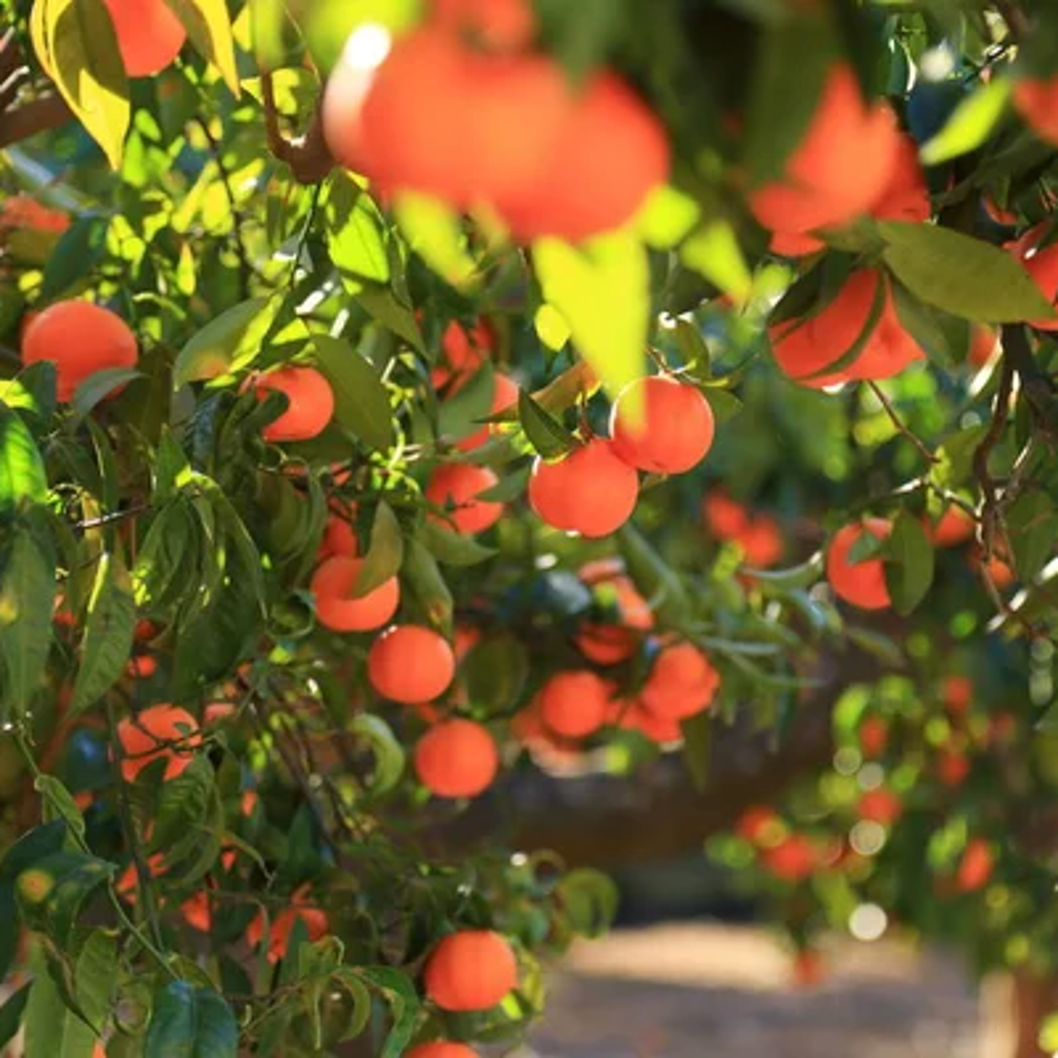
Prompt: Looking at this photo, would you say the green leaf at pixel <3, 919> is nearer to the camera than the orange at pixel <466, 133>?
A) No
B) Yes
Response: A

Prompt: depth of point <6, 99>
A) 393.9 cm
B) 256.4 cm
C) 167.0 cm
Response: C

Prompt: Next, the distance between point <480, 152> and the orange at pixel <466, 133>.
Response: 0.7 cm

Prompt: Does point <33, 601> fall at a range of less than 200 cm from the camera?
A) Yes
B) No
Response: A

